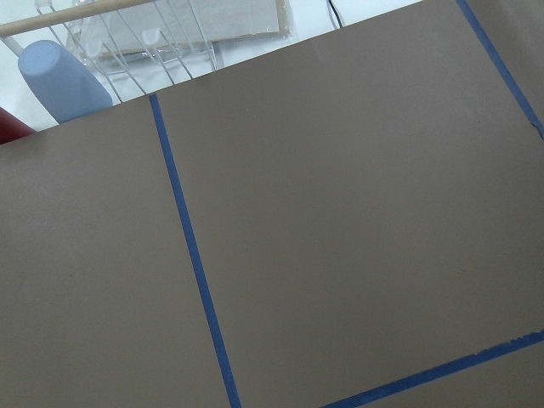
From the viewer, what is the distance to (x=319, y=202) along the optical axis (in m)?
0.44

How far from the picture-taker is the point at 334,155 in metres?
0.45

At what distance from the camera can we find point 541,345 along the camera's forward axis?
375 mm

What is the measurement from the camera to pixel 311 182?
1.454 ft

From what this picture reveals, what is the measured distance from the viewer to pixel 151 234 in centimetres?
44.4

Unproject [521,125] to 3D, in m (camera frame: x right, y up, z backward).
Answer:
(0.277, 0.090, -0.439)

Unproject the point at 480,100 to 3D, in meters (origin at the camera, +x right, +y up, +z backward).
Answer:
(0.238, 0.121, -0.452)

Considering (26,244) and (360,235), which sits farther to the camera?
(26,244)

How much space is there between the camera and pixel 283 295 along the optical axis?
41.1 cm

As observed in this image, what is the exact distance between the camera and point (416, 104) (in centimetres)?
45.7

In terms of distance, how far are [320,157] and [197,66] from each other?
0.932 feet

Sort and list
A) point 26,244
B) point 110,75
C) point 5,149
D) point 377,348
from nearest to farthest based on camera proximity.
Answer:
point 377,348
point 26,244
point 5,149
point 110,75

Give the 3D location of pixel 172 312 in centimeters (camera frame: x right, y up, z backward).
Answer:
(-10.6, -11.2, -41.7)

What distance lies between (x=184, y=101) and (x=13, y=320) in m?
0.31

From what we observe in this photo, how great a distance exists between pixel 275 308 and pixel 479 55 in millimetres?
379

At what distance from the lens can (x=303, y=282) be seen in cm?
41.3

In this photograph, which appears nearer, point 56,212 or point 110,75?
point 56,212

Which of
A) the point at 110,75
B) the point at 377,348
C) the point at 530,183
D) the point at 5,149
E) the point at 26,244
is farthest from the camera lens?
the point at 110,75

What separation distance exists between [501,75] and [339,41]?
0.635ft

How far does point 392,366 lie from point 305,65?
35.3 cm

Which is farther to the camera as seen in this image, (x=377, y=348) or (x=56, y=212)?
(x=56, y=212)

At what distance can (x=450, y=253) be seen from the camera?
40.7cm

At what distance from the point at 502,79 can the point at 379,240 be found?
24.3 cm
